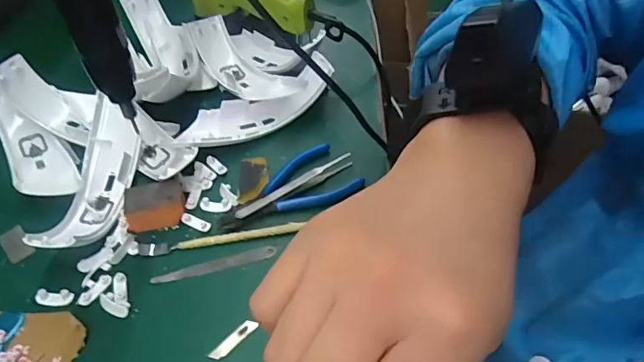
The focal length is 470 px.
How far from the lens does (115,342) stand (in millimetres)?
324

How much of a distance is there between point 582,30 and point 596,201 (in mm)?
127

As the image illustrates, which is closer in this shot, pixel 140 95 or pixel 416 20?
pixel 140 95

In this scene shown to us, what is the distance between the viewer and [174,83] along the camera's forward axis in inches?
17.73

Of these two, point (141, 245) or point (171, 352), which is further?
point (141, 245)

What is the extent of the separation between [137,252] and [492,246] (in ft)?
0.941

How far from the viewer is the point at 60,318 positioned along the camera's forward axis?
328mm

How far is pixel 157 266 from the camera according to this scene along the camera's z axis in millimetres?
361

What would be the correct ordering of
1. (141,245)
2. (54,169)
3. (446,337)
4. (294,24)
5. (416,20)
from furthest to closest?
(416,20), (294,24), (54,169), (141,245), (446,337)

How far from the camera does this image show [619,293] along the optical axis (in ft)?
0.852

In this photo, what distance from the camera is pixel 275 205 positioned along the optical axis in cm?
39.4

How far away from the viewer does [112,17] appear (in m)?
0.300

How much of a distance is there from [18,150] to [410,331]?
17.52 inches

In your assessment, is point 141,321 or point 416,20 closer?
point 141,321

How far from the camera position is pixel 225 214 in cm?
39.6

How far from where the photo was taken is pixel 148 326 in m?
0.335

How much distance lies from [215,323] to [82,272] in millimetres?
114

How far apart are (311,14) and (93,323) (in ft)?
1.212

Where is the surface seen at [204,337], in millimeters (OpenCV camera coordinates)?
(-87, 116, 342)

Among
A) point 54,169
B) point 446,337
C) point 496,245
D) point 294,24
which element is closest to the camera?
point 446,337

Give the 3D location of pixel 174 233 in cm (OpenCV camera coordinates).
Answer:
(-12.3, 4.4, 38.3)

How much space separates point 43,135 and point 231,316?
28.1cm

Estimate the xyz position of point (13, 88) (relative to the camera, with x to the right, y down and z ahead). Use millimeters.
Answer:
(-304, -91, 447)
